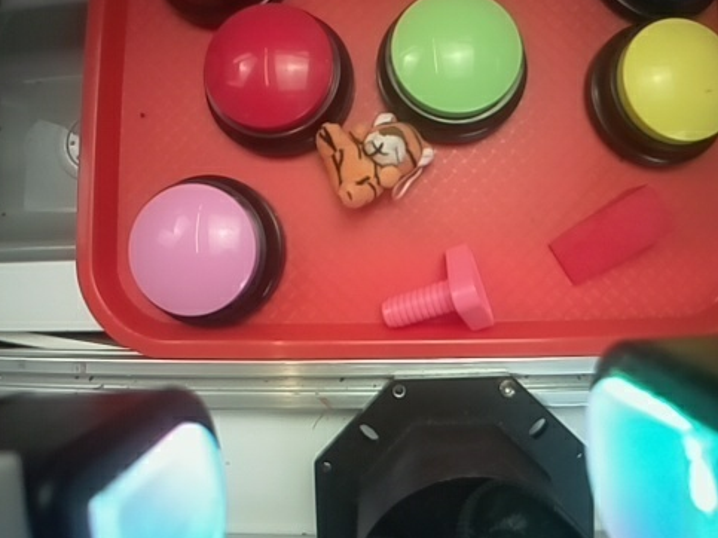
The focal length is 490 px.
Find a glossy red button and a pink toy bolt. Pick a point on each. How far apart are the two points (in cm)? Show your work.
Glossy red button: at (271, 67), depth ≈ 25.4 cm
Pink toy bolt: at (442, 296), depth ≈ 26.1 cm
Offset across the image ≈ 15.0 cm
Depth offset = 26.1 - 25.4 = 0.7 cm
Straight-line distance = √(offset across the image² + depth offset²) = √(15.0² + 0.7²) = 15.0 cm
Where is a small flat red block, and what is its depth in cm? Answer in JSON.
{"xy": [608, 234], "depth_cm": 27.9}
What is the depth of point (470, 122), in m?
0.267
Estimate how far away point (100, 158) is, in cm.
27.9
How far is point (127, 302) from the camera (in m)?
0.284
